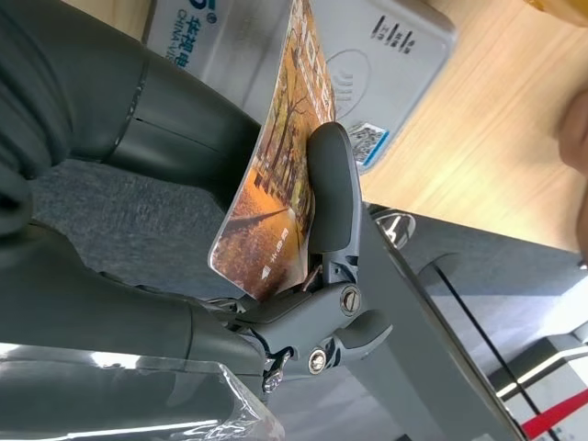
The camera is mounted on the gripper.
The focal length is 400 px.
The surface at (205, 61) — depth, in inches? 5.7 in
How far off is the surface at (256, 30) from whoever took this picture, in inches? 5.6 in
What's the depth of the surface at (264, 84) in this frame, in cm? 15.8 cm
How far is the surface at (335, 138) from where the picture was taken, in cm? 13.6 cm
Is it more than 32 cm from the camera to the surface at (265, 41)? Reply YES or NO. NO
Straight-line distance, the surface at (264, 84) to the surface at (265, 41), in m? 0.016 m
